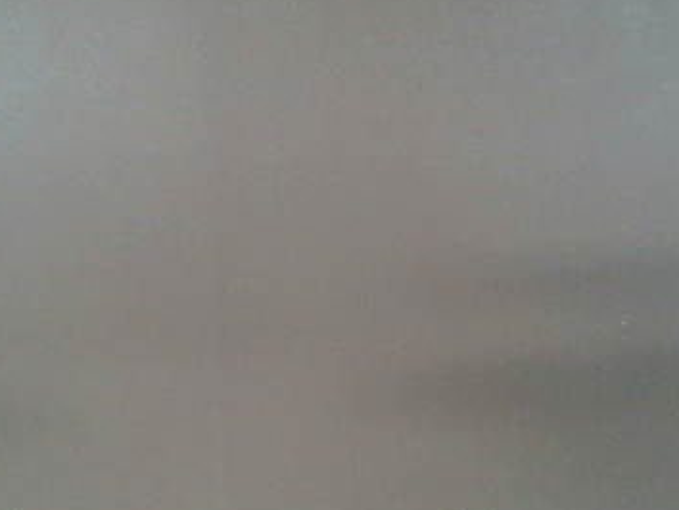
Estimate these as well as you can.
**Question:** distance from camera to the point at (505, 495)?
**Answer:** 0.581 metres

**Question:** From this vantage point, how far off is the point at (622, 330)?
**Answer:** 0.565 metres

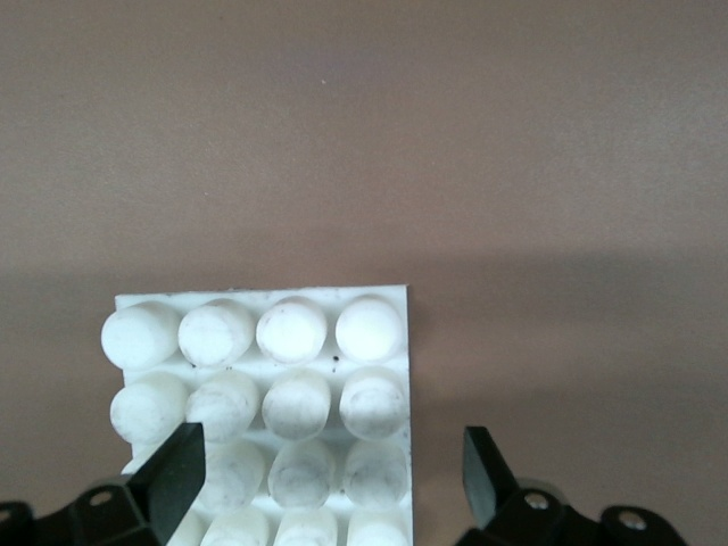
**Question:** distance from camera to the point at (311, 34)?
**Answer:** 0.181 metres

**Question:** From this vantage point, how far off is the point at (196, 61)?
**Answer:** 0.184 metres

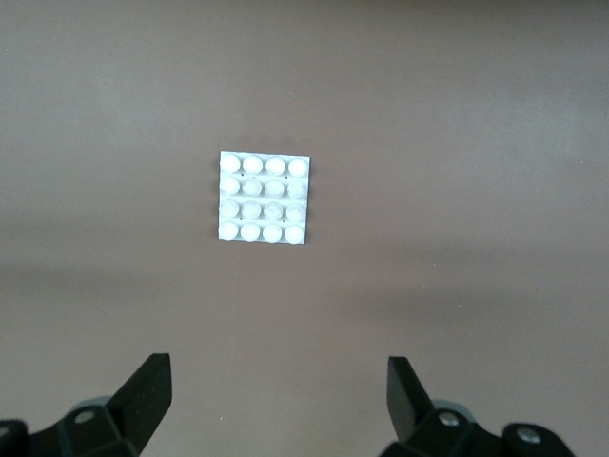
**Question:** distance from camera to the point at (437, 69)?
**Answer:** 0.517 metres

**Question:** From this vantage point, how far off is the point at (73, 131)?
**Answer:** 0.519 metres

